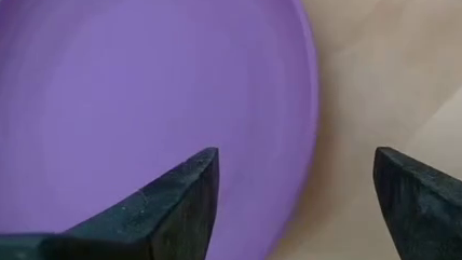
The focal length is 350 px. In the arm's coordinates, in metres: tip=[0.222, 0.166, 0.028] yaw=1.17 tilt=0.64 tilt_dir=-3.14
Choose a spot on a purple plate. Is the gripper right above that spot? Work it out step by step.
Purple plate: pixel (136, 63)
Going straight down, the gripper lands at: (312, 173)
Offset right in the image ≈ -0.090 m
Offset up in the image ≈ 0.057 m
Image right, in the arm's axes = (cos(yaw), sin(yaw)) = (cos(1.17), sin(1.17)) = (0.390, 0.921)
Image up, in the arm's axes = (-sin(yaw), cos(yaw)) = (-0.921, 0.390)
Move = offset right × image right + offset up × image up = -0.090 × (0.390, 0.921) + 0.057 × (-0.921, 0.390) = (-0.088, -0.061) m
Target = tip + move = (0.222, 0.166) + (-0.088, -0.061) = (0.134, 0.105) m
Length of the move = √((-0.088)² + (-0.061)²) = 0.107 m
Lined up (within 0.02 m)? 0.107 ≥ 0.02, so no
